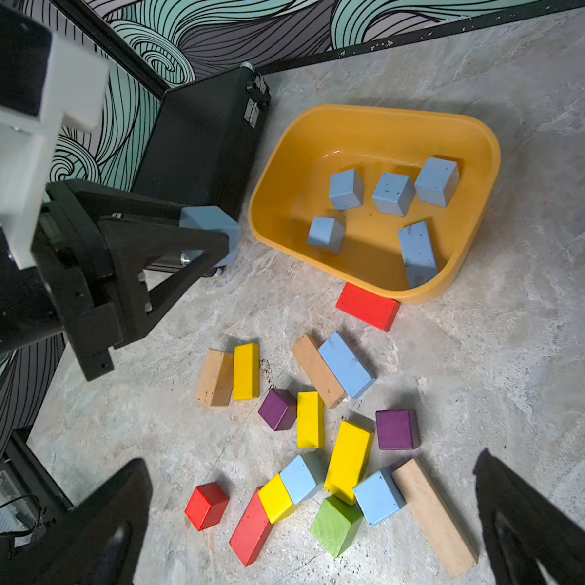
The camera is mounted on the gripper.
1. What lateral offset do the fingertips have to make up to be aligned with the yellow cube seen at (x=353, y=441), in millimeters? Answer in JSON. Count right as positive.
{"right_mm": 43}
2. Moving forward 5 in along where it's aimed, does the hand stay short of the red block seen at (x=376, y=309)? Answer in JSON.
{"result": true}
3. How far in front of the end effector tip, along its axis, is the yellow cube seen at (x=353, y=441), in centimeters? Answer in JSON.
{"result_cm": 15.3}
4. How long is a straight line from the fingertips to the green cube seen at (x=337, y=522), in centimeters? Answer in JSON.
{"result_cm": 22.9}
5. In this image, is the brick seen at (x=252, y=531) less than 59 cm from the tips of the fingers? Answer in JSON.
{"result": true}
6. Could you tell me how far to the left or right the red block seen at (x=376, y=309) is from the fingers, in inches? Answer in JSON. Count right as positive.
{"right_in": 2.7}
